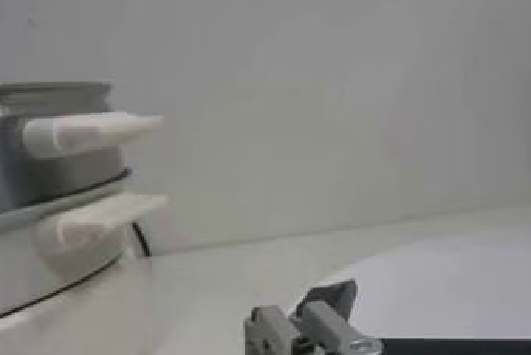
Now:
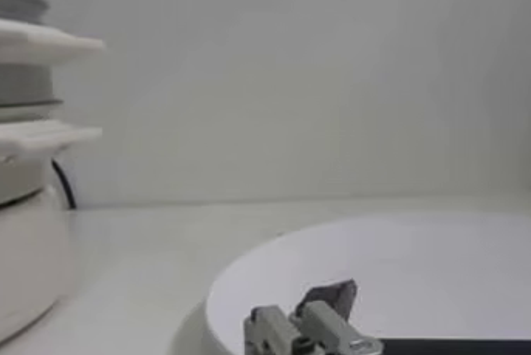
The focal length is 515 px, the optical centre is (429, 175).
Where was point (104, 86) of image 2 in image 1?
[164, 140]
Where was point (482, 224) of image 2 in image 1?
[529, 242]
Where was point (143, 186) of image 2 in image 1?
[207, 229]
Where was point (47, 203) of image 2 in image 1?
[127, 265]
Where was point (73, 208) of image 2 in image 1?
[149, 255]
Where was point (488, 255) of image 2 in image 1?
out of view
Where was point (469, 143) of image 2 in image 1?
[511, 156]
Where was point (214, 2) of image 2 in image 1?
[254, 51]
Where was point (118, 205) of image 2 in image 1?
[187, 249]
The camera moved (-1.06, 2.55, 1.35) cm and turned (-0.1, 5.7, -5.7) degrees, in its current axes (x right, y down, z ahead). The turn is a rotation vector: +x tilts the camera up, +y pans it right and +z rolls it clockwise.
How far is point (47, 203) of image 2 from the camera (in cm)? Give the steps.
In image 1: (127, 265)
Lens distortion: too large to triangulate
Depth by eye ≈ 36.0 cm
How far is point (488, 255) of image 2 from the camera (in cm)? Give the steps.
In image 1: out of view, so can't triangulate
Depth by eye ≈ 47.2 cm
